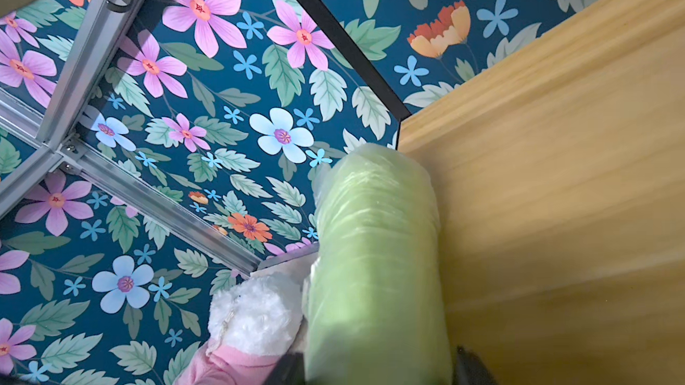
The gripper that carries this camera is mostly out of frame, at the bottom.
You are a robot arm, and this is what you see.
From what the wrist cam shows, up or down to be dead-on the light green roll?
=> up
